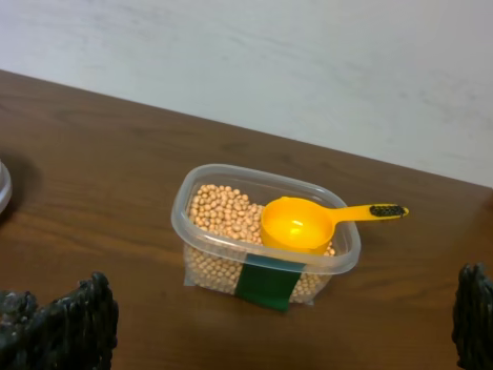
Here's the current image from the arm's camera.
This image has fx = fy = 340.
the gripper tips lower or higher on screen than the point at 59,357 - Higher.
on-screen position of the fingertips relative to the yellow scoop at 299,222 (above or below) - Below.
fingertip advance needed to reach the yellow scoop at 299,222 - 19.4 cm.
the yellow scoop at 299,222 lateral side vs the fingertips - Right.
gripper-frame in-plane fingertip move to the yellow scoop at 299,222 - 1.7 cm right, 8.4 cm down.
